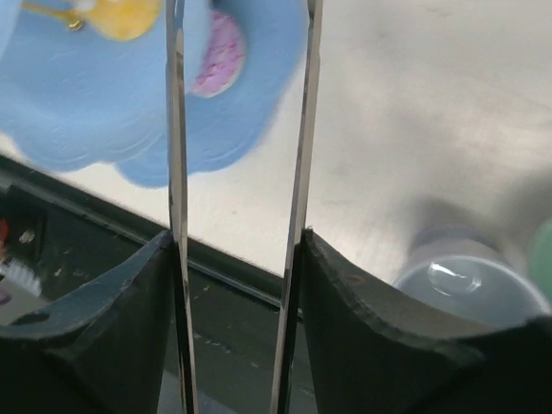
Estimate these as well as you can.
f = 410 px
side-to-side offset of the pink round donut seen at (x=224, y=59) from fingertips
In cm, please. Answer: From here, 1.1 cm left.
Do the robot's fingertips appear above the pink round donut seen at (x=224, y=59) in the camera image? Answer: No.
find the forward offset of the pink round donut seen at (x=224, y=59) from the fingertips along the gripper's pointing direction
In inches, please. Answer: The pink round donut seen at (x=224, y=59): 7.6 in.
